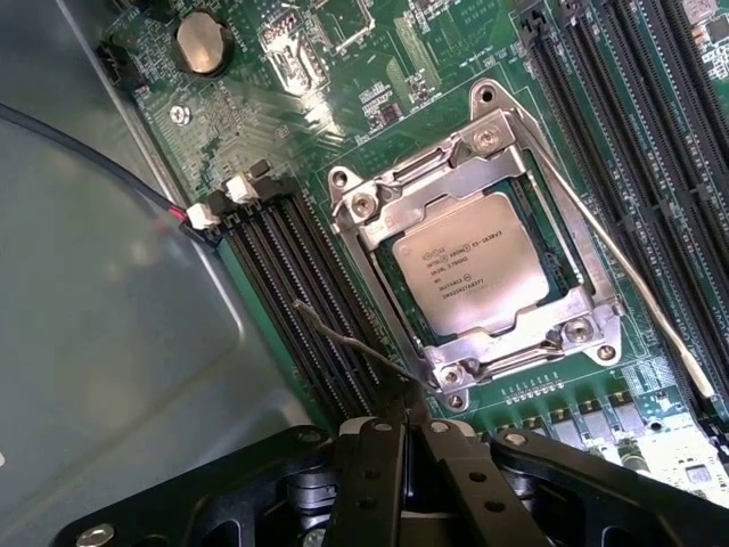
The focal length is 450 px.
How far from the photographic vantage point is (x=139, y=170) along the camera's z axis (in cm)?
17.2

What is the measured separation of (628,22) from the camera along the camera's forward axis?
123mm

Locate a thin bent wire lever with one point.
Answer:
[325, 329]

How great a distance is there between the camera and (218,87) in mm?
168

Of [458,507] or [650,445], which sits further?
[650,445]

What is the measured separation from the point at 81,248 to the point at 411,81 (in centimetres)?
11.8

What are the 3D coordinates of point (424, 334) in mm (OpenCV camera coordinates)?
(22, 21, 165)

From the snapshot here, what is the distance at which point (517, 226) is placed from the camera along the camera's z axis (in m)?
0.143

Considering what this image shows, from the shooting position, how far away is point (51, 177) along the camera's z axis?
13.8cm

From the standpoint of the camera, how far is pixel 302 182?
0.553ft

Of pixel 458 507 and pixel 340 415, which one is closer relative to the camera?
pixel 458 507

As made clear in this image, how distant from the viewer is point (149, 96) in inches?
6.99

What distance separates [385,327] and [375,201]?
0.049m

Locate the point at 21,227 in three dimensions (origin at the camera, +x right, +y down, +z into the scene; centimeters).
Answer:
(-9.5, -1.4, 12.3)

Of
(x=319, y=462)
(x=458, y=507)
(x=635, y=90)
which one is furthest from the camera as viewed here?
(x=635, y=90)

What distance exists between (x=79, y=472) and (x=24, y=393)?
0.078ft

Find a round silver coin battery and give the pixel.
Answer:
[204, 45]

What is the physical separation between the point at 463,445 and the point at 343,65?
0.412ft

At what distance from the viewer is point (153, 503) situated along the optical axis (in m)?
0.080
